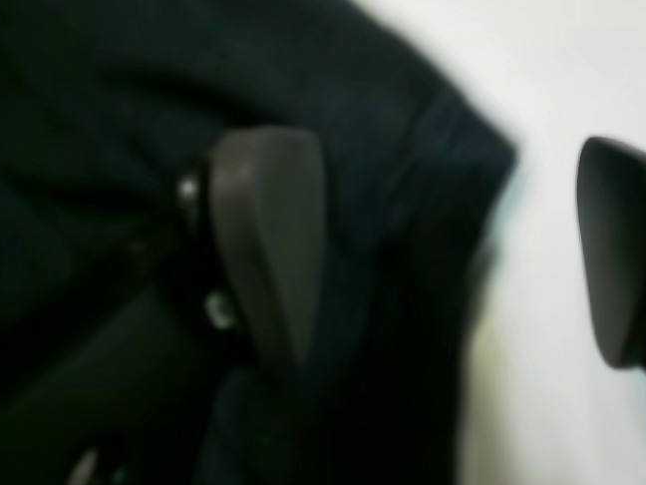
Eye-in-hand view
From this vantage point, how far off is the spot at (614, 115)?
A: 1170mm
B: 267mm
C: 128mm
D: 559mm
C: 128mm
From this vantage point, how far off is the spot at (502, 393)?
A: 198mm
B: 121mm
B: 121mm
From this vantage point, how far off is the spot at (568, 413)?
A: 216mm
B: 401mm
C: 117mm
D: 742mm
C: 117mm
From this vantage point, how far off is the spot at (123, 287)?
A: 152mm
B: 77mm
B: 77mm
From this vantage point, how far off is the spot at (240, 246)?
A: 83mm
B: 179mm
A: 83mm
